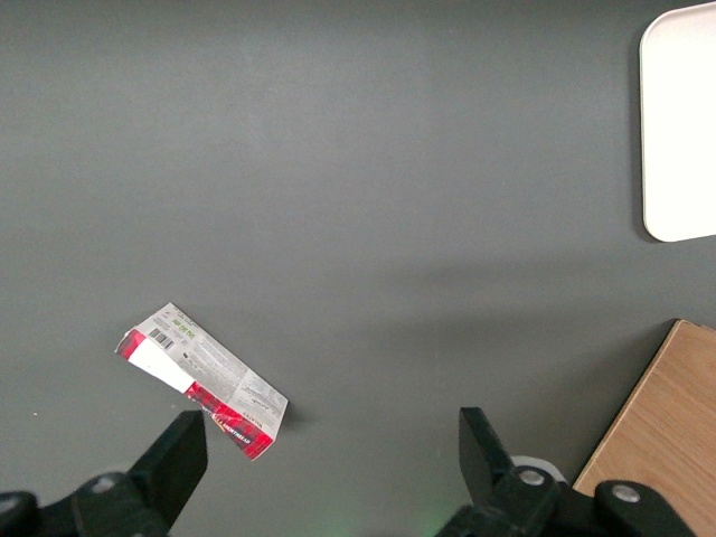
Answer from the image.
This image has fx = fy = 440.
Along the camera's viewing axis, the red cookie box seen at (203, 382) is 51.6 cm out.
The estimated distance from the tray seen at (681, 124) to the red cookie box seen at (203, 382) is 65.0 cm.
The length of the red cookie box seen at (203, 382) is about 21.3 cm.
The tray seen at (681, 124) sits 51.6 cm from the camera.
